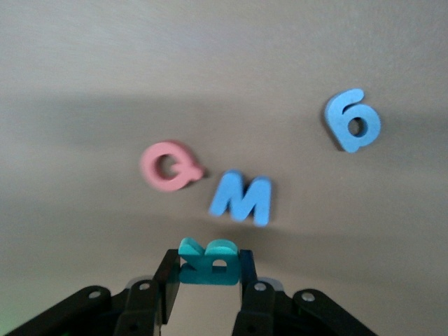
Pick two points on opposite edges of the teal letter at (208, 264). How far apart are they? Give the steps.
Actual size ≈ 2.4 cm
Edges: (208, 284), (210, 242)
Size in the image = √((210 − 208)² + (284 − 242)²) = 42 px
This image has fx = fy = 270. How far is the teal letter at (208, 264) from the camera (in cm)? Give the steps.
Distance = focal length × actual size / size in the image = 270 × 2.4 / 42 = 15.4 cm
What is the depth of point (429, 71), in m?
0.143
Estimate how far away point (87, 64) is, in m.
0.165
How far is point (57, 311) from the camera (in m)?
0.098
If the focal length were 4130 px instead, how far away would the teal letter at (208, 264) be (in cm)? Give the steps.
Distance = focal length × actual size / size in the image = 4130 × 2.4 / 42 = 236.0 cm
